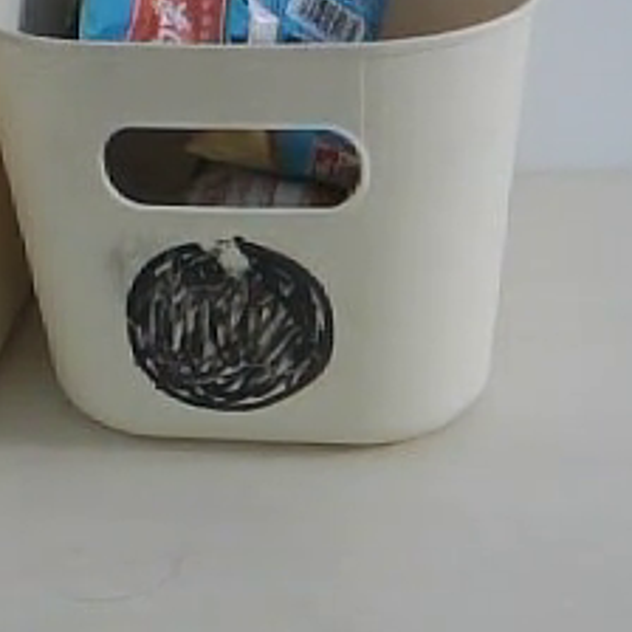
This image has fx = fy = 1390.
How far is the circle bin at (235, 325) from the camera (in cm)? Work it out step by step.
Real size ~ 15.6 cm
Edges: (7, 156), (514, 156)
Size in the image = 514 - 7 = 507 px
Distance from the camera = focal length * real size / size in the image = 1390 * 15.6 / 507 = 42.8 cm
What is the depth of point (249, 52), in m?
0.379
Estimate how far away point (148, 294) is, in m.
0.441
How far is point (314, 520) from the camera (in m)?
0.446
